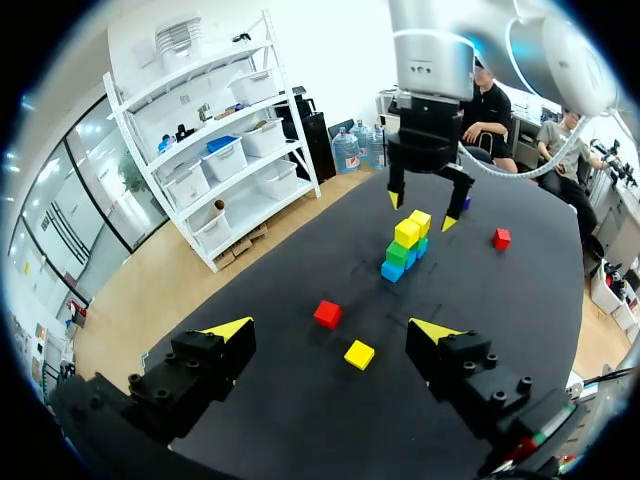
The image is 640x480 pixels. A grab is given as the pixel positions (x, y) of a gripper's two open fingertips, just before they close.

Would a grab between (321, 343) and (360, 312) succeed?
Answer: No

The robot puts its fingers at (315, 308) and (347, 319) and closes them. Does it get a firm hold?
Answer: Yes

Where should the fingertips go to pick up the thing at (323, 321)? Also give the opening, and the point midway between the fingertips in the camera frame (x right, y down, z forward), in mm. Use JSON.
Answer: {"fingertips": [[311, 309], [350, 322]], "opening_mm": 70, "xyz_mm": [1, 114, 325]}

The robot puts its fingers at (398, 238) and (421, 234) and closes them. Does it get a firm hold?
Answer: No

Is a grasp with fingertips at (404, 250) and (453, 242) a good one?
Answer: No

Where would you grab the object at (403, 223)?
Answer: [[385, 240], [433, 232]]

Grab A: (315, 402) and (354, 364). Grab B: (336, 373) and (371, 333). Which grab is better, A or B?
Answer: B

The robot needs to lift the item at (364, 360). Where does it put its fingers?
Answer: [[345, 349], [376, 366]]

